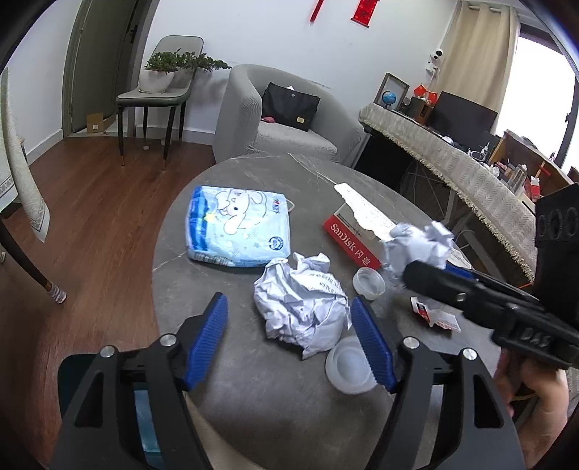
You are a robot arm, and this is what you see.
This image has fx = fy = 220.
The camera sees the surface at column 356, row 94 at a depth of 136.0 cm.
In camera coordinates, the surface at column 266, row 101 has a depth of 109.6 cm.
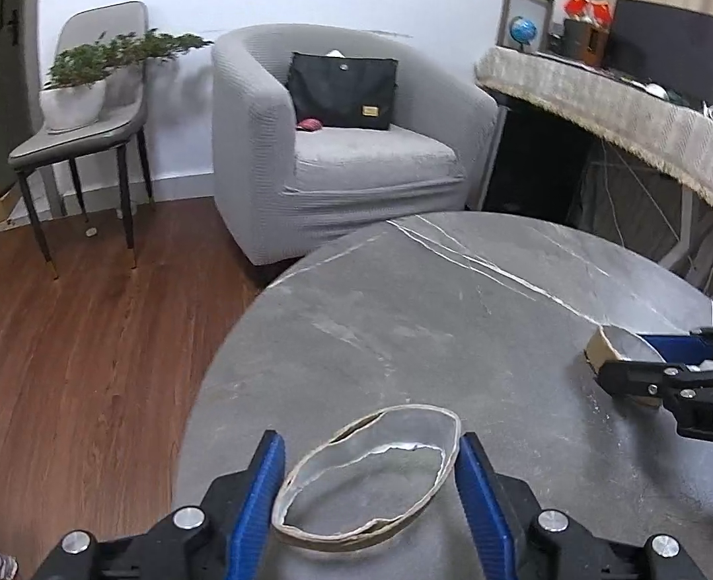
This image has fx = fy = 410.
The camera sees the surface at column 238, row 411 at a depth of 16.0 cm.
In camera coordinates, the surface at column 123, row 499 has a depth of 56.2 cm.
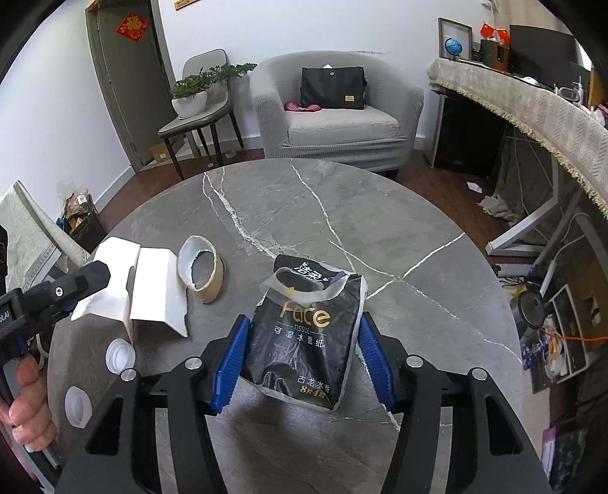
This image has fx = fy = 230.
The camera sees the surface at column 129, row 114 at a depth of 146.2 cm.
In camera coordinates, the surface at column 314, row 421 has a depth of 10.8 cm.
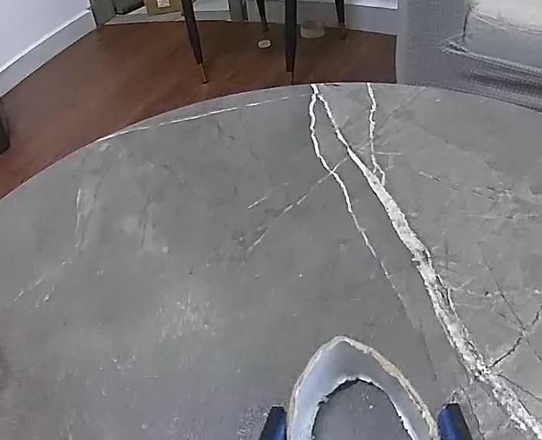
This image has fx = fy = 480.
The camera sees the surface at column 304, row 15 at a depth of 159.5 cm.
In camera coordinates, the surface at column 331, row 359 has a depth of 12.5 cm.
